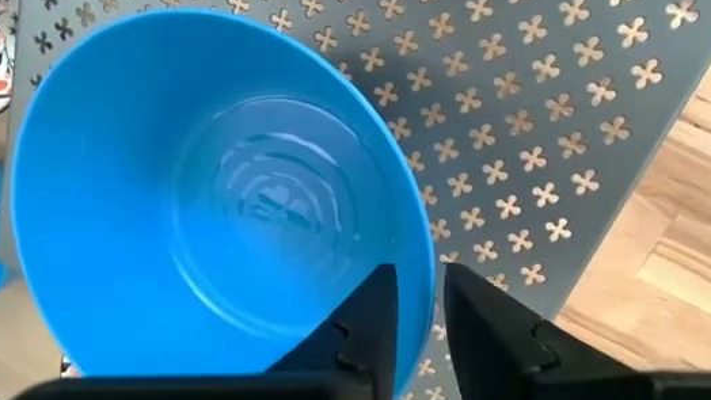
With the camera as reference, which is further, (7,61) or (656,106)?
(7,61)

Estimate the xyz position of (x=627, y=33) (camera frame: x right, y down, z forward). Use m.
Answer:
(0.072, -0.044, 0.112)

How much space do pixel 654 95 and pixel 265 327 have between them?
0.457 ft

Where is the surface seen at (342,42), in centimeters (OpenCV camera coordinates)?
(-0.4, -4.9, 13.7)

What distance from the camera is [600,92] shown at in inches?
4.63

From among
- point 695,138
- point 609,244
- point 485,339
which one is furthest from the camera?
point 609,244

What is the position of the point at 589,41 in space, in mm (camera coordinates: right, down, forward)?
(63, -43, 116)

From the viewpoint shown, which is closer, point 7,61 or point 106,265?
point 106,265

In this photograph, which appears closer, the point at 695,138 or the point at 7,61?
the point at 695,138

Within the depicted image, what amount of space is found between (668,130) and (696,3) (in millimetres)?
32

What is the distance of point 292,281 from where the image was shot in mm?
155

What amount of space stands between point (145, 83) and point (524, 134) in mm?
105

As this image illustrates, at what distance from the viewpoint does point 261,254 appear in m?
0.157

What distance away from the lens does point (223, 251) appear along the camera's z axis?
157mm

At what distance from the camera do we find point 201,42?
0.104 m

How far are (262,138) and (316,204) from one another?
0.027 metres

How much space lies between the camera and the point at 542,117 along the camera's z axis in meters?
0.124

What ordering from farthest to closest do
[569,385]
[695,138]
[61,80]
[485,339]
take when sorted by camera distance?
[695,138] → [61,80] → [485,339] → [569,385]

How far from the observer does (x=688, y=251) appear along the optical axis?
238mm

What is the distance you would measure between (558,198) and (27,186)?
145 mm

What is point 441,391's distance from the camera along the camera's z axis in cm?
15.3

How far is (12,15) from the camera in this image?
0.335 meters

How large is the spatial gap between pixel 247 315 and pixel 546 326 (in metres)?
0.113
